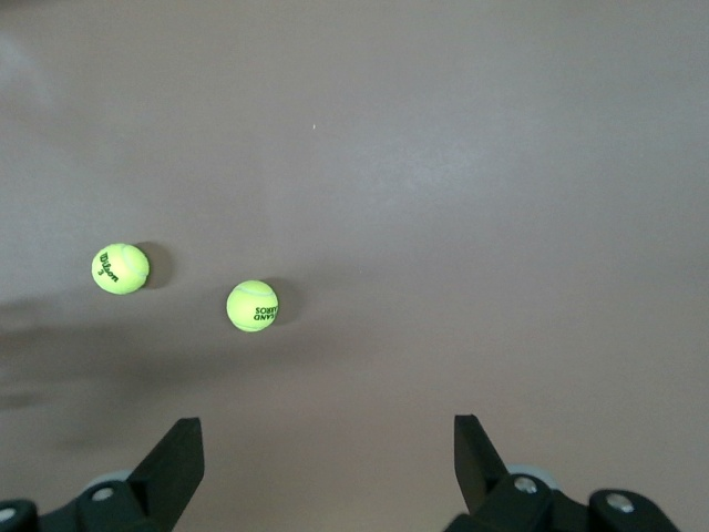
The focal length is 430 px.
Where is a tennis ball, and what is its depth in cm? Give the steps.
Location: (252, 302)
Edge pixels: (234, 324), (271, 287)
Apparent size = sqrt((271 - 234)^2 + (324 - 287)^2) = 52 px
Actual size: about 6.8 cm
Depth = focal length * actual size / apparent size = 430 * 6.8 / 52 = 56.2 cm
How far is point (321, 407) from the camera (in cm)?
63.5
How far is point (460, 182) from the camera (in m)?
0.59
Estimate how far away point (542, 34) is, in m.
0.57
